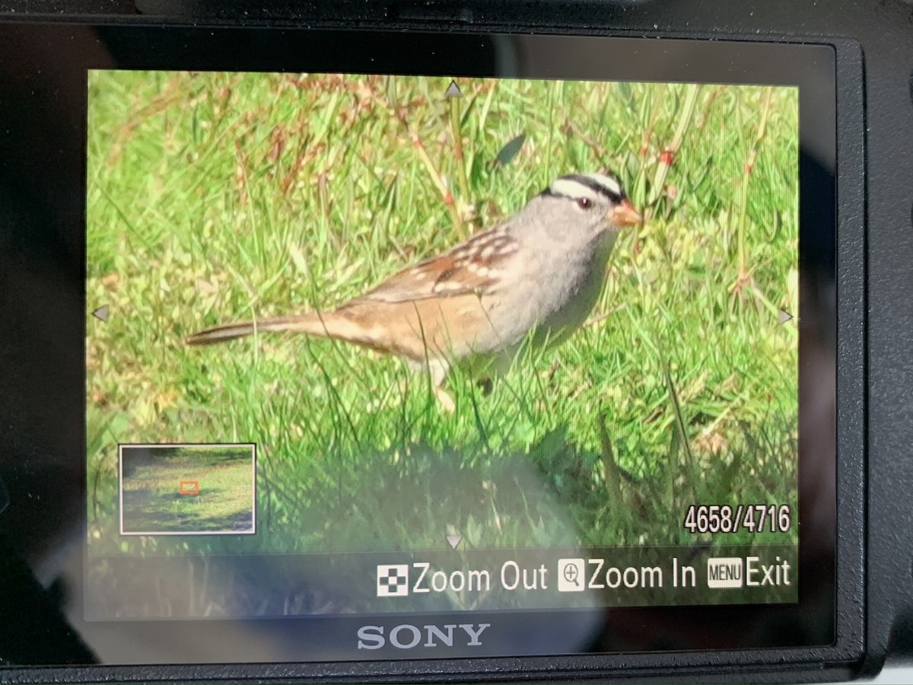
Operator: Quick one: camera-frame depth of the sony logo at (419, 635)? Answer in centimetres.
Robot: about 9.5 cm
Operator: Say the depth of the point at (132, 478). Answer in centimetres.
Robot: about 9.2 cm
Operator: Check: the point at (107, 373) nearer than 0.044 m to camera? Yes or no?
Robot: no
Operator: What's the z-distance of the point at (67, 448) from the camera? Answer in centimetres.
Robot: about 9.2 cm
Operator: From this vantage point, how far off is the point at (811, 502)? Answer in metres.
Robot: about 0.096 m
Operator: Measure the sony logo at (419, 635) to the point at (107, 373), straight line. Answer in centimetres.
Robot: about 3.4 cm
